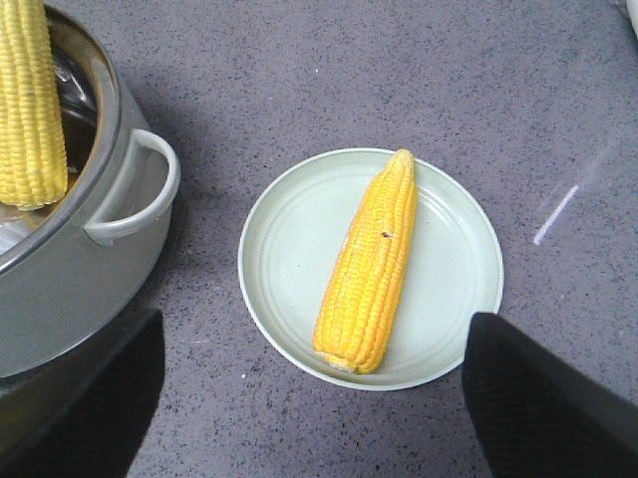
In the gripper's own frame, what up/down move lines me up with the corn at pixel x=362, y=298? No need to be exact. The TCP, moving up or down in the gripper's frame to center on the corn at pixel x=362, y=298, needs to go 9 centimeters down.
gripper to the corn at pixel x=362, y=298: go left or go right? To line up with the corn at pixel x=362, y=298, the gripper must shift right.
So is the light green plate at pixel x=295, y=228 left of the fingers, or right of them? To center on the light green plate at pixel x=295, y=228, the arm must translate left.
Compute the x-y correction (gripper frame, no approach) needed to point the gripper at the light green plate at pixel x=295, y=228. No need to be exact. To line the gripper up with the light green plate at pixel x=295, y=228 in its own frame, it should move 2 centimeters left and 8 centimeters down.
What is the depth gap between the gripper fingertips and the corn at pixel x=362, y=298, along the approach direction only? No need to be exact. Ignoring sideways offset, the corn at pixel x=362, y=298 is ahead of the fingertips along the approach axis by 19 centimeters.
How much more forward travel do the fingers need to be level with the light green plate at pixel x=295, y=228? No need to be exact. Moving straight along its axis, the tool tip reaches the level of the light green plate at pixel x=295, y=228 after 27 centimeters.
